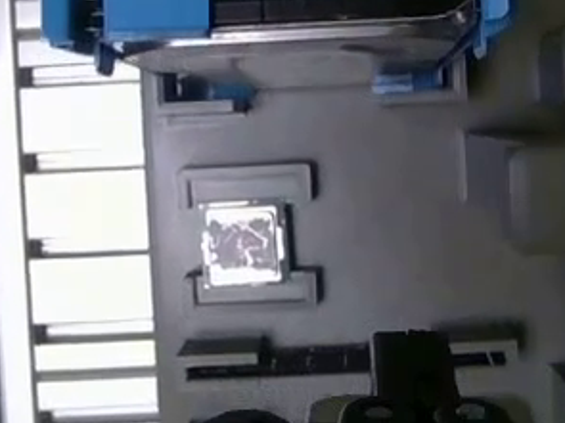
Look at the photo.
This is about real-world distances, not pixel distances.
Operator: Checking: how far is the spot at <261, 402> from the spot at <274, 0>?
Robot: 21.0 centimetres.
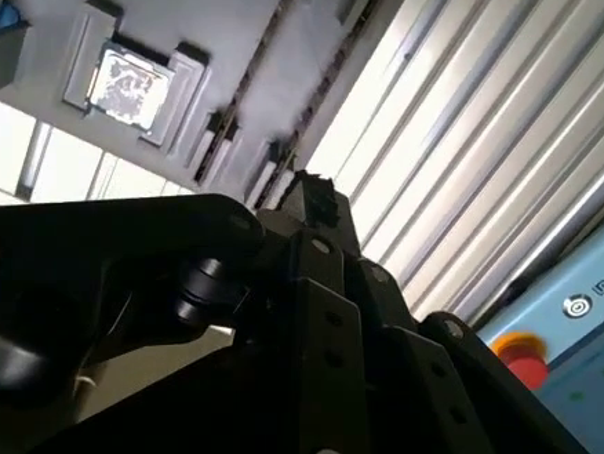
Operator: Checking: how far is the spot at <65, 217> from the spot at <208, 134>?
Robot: 20.1 centimetres.
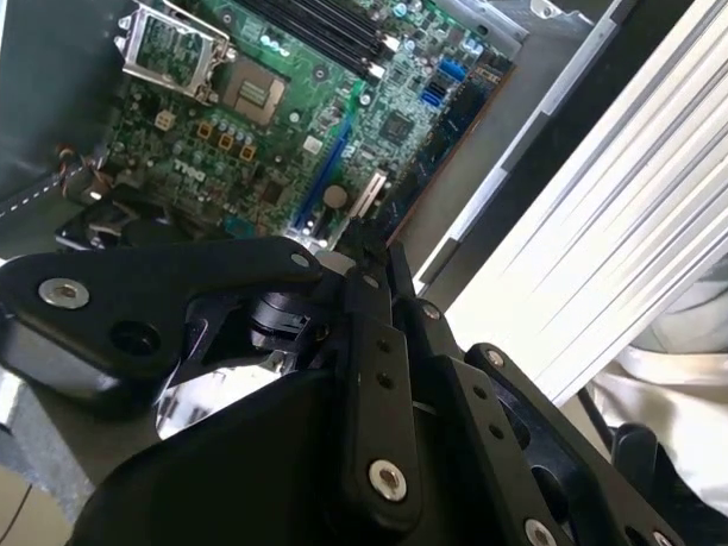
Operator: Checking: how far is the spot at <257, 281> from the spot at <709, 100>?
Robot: 43.5 centimetres.
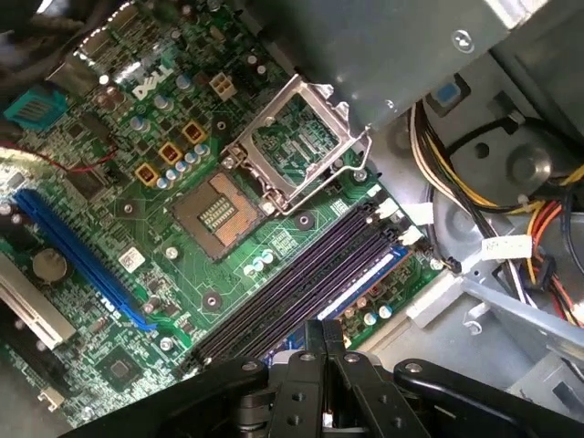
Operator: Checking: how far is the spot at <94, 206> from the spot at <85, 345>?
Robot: 8.6 centimetres.
